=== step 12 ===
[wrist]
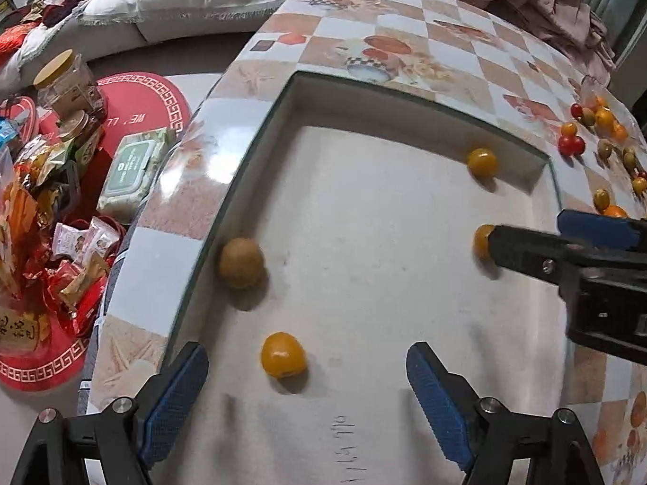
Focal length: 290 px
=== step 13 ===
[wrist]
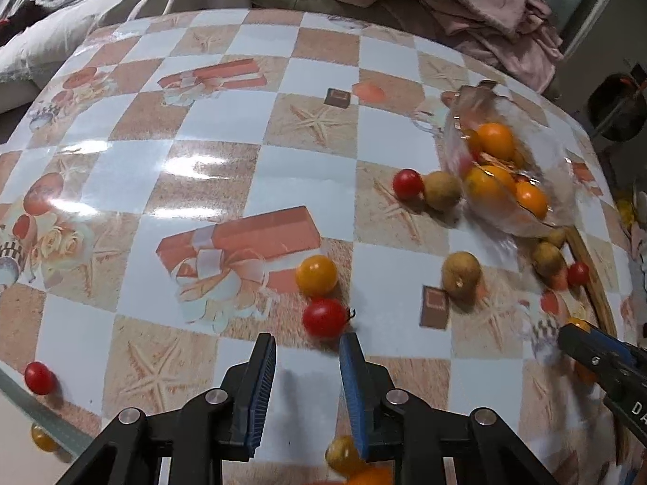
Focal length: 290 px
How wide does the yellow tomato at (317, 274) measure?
22 millimeters
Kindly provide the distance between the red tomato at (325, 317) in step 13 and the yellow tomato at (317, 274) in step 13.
21 millimeters
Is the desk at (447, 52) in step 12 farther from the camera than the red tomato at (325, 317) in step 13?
yes
